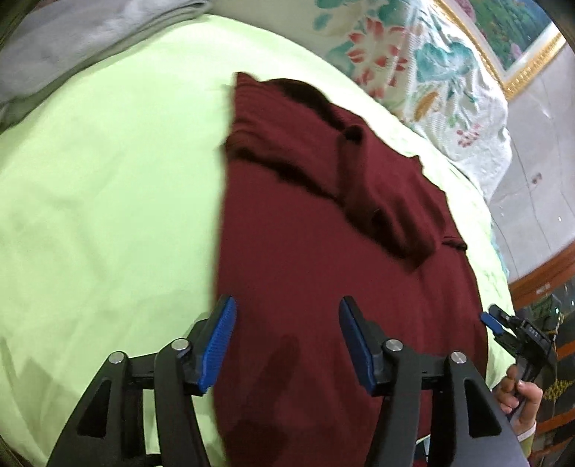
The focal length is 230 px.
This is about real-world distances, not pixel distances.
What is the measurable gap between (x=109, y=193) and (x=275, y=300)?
139 mm

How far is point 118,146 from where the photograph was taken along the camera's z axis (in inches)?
5.58

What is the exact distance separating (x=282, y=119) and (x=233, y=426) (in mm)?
297

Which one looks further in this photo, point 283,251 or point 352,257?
point 352,257

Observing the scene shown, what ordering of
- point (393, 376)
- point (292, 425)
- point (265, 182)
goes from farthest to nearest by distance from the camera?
point (265, 182) → point (292, 425) → point (393, 376)

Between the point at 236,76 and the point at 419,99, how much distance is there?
21.54 inches

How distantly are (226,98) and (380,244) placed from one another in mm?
252

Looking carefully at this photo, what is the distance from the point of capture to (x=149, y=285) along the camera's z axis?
11.6 cm

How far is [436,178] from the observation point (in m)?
0.493

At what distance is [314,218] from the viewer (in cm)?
20.7

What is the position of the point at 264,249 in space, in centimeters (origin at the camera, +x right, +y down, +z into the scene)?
(-1.6, 1.1, 16.2)

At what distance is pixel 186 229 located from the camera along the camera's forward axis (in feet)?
0.477

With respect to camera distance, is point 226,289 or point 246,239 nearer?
point 226,289

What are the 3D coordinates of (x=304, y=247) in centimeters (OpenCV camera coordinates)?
(1.3, 1.1, 18.4)

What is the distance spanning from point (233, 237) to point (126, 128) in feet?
0.468

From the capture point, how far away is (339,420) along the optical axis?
0.401 ft

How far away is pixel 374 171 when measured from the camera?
245 millimetres

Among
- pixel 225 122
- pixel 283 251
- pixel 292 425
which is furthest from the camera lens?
pixel 225 122

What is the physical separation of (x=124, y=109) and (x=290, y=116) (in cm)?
19.9

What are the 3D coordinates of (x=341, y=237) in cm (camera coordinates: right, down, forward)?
(5.1, 0.3, 21.6)

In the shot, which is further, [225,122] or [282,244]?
[225,122]

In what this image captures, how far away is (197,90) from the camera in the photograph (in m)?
0.221

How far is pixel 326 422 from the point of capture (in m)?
0.118
